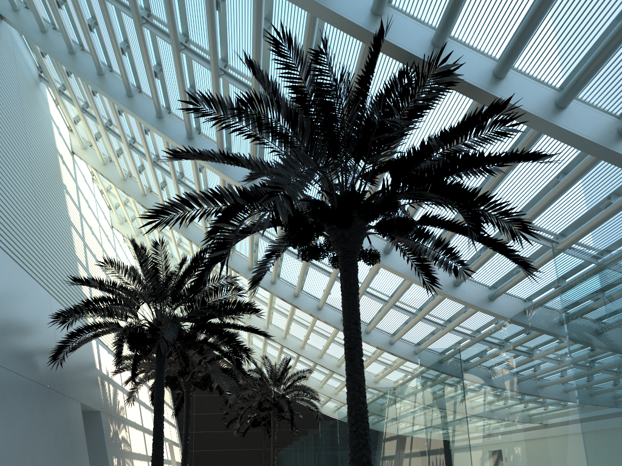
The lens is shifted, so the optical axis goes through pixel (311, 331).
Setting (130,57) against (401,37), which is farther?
(130,57)

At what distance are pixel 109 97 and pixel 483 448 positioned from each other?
1276 centimetres

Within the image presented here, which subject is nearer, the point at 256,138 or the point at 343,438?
the point at 256,138

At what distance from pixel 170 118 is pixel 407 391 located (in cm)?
967

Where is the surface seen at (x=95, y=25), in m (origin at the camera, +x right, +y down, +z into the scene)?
(-5.04, -7.16, 12.39)

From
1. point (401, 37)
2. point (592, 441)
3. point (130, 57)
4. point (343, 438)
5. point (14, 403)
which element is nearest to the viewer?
point (592, 441)

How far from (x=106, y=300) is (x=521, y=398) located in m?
9.85

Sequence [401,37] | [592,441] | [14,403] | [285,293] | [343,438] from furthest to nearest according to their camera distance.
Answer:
[285,293] > [343,438] > [14,403] > [401,37] > [592,441]

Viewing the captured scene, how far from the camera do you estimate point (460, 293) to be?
1316cm

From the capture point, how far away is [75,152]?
19.5 m

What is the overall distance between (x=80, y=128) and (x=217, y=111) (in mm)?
15252

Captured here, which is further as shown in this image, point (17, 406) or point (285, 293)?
point (285, 293)

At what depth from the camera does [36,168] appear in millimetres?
14105

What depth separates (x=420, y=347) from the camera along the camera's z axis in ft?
60.2

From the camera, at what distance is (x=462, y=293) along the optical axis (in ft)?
43.2

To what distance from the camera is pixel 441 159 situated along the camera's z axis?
279 inches

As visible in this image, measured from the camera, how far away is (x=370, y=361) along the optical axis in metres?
22.0

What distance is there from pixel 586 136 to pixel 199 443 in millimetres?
31935

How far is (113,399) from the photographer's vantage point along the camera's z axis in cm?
1740

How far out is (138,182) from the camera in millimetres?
18572

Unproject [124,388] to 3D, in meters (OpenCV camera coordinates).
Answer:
(-6.42, 1.95, 18.19)

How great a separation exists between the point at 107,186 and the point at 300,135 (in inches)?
720

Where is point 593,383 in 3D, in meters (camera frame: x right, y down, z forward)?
(1.74, 0.32, 3.26)
